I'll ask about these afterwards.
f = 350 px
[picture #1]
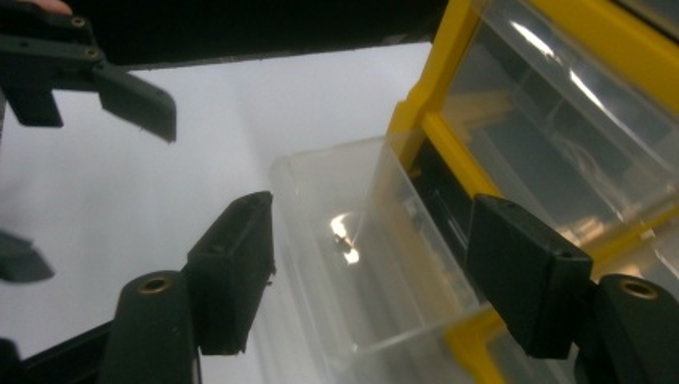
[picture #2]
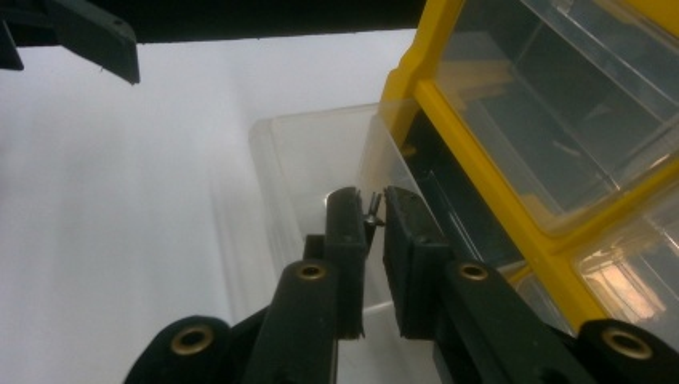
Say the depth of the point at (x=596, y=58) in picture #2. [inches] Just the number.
4.3

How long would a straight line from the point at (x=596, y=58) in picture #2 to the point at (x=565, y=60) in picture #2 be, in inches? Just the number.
1.7

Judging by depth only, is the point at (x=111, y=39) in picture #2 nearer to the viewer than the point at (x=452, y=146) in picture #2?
yep

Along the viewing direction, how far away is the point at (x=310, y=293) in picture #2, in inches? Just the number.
2.5

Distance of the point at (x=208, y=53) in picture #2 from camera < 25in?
yep

